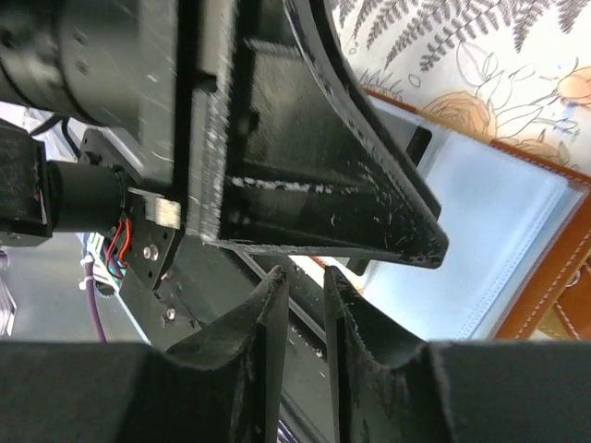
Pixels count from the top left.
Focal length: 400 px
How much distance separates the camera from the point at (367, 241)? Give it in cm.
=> ~14.0 centimeters.
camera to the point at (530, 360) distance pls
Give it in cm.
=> ~3.2 centimeters.
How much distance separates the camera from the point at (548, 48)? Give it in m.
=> ~0.172 meters.
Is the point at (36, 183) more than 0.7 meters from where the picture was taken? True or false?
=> False.
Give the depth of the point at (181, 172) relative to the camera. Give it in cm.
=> ~12.5 centimeters.
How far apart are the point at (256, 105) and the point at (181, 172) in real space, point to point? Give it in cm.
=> ~3.1 centimeters.
